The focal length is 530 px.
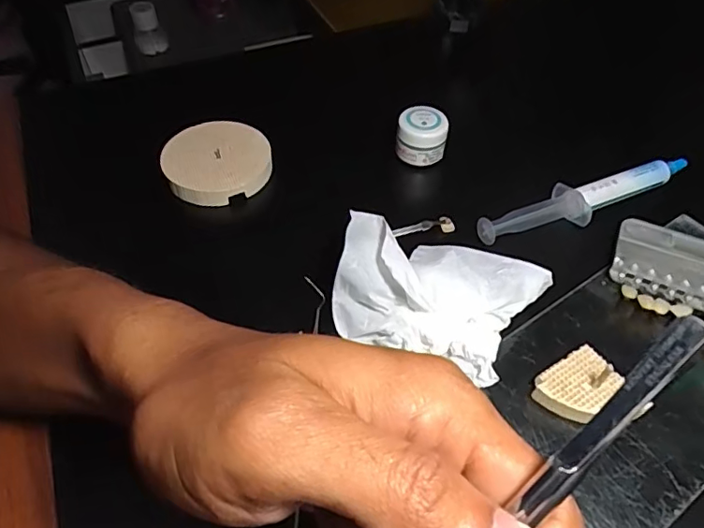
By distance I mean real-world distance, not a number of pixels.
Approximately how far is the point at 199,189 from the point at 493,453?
0.831 feet

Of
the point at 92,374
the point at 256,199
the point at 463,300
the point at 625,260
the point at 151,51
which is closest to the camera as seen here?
the point at 92,374

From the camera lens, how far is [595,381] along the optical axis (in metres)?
0.243

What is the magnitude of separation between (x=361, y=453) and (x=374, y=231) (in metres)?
0.174

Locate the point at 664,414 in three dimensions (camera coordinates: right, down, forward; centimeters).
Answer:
(14.5, 7.0, 24.7)

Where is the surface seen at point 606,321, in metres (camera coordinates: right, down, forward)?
(0.135, 0.031, 0.284)

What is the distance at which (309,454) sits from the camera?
10.9 centimetres

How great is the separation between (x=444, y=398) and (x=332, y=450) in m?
0.033

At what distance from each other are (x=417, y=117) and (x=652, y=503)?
245mm

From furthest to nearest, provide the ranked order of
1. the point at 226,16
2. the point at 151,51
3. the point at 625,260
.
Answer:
1. the point at 226,16
2. the point at 151,51
3. the point at 625,260

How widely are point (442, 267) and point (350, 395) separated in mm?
160

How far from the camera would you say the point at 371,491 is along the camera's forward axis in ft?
0.355

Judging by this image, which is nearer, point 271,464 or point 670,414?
point 271,464

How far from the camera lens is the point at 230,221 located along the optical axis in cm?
34.6

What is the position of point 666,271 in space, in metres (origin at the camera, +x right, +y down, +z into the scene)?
(0.172, 0.004, 0.291)

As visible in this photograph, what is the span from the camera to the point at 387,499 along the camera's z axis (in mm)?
108

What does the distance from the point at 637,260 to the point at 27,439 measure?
12.46 inches

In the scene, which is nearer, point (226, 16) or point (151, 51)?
point (151, 51)

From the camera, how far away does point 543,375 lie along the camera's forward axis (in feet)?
0.815

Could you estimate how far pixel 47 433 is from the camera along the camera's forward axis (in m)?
0.239

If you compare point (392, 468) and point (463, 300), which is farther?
point (463, 300)

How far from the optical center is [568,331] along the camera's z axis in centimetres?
27.9

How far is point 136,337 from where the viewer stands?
0.158 metres
